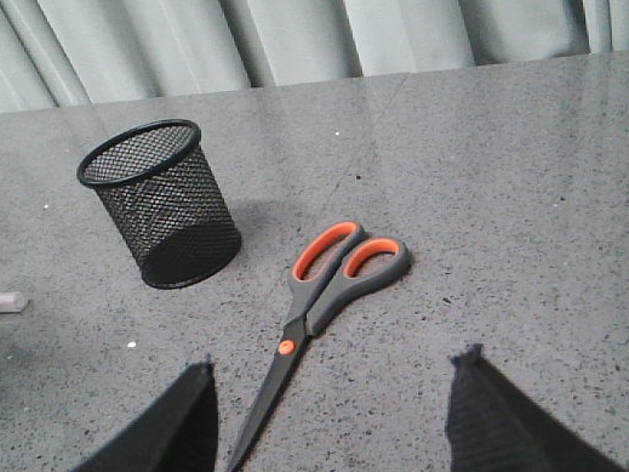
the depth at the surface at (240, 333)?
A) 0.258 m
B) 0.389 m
B) 0.389 m
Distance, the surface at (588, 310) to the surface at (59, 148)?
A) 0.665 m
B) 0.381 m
A) 0.665 m
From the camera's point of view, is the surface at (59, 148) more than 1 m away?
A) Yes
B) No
B) No
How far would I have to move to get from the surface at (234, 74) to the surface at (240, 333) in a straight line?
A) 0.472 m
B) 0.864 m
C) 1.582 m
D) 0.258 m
A) 0.472 m
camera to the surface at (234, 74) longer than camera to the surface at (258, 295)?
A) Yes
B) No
A) Yes
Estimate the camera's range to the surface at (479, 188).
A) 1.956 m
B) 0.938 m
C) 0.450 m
C) 0.450 m
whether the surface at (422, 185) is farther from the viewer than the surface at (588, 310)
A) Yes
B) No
A) Yes
